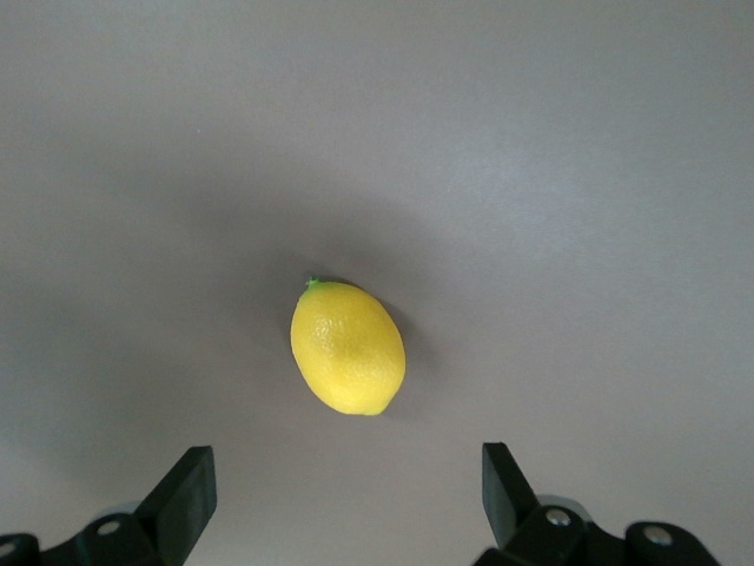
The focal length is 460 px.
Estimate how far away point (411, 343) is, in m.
0.313
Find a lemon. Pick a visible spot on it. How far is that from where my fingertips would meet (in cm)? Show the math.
Where the fingertips would meet: pixel (349, 451), depth ≈ 16.4 cm
Lemon: pixel (349, 347), depth ≈ 26.3 cm
Forward = object depth - fingertip depth = 26.3 - 16.4 = 9.9 cm
Right of the fingertips ≈ -0.7 cm
Down from the fingertips ≈ -2.4 cm
Straight-line distance = sqrt(forward^2 + right^2 + down^2) = sqrt(9.9^2 + (-0.7)^2 + (-2.4)^2) = 10.2 cm
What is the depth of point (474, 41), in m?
0.275
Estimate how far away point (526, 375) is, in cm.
31.0
